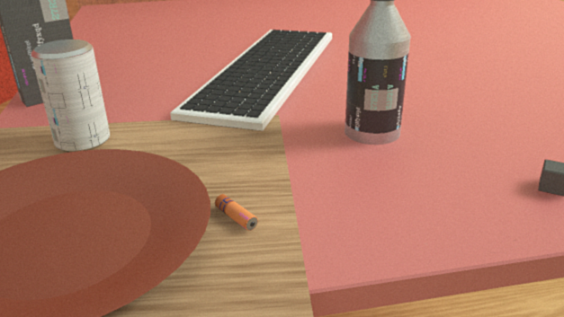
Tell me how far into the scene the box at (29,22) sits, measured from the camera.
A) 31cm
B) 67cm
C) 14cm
B)

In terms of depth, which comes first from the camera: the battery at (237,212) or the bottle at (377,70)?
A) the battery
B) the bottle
A)

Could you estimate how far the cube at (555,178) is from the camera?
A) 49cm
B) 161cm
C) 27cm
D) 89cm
A)

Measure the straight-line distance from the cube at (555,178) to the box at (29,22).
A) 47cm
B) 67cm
B)

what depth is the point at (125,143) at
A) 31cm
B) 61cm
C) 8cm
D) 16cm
B)

